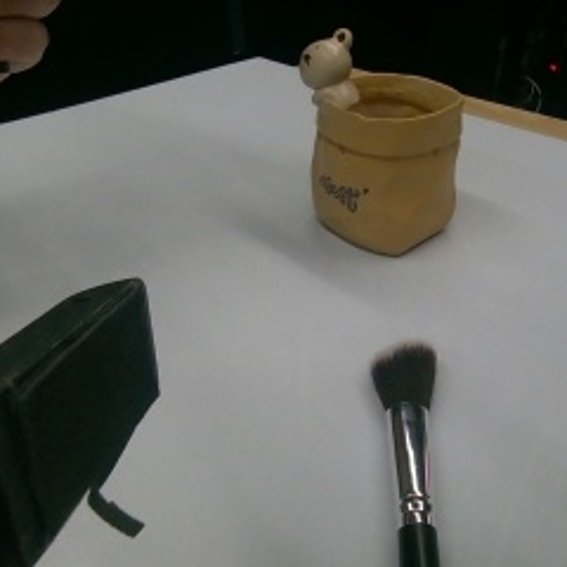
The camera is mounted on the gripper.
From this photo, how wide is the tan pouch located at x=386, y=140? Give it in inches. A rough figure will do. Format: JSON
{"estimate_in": 3}
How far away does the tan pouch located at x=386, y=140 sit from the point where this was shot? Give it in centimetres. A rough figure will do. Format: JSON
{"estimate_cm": 24}
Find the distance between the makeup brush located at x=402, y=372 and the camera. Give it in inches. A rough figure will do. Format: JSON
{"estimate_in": 8}
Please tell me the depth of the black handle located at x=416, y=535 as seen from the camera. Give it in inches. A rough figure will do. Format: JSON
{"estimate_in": 6}
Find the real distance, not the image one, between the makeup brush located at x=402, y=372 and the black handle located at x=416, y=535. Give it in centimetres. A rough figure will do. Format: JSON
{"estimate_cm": 6}
